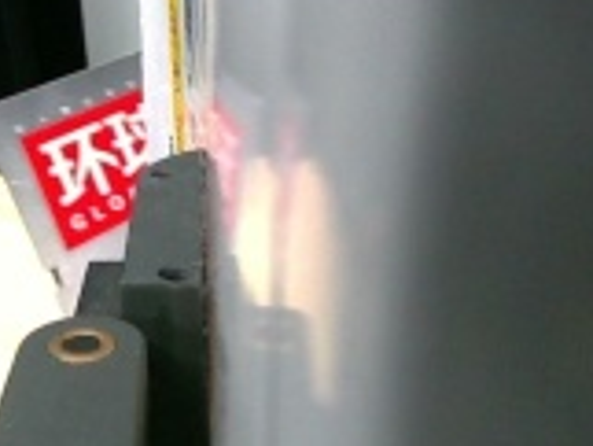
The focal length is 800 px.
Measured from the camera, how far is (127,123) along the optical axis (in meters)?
0.327

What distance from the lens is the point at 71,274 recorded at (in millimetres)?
310

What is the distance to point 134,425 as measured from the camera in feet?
0.239

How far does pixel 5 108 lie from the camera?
0.294m

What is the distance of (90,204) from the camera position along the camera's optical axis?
12.42 inches

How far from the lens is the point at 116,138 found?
1.065ft

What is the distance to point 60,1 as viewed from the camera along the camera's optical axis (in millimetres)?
1676

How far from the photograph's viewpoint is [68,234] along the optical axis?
308mm

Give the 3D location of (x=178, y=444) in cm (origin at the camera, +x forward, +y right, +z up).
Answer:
(9.4, -1.4, -2.5)

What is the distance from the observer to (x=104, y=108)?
0.321m
